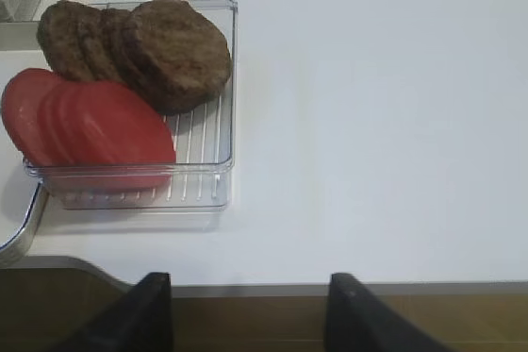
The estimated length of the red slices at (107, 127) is 10.8 centimetres.
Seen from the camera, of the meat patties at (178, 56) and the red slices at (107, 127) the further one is the meat patties.
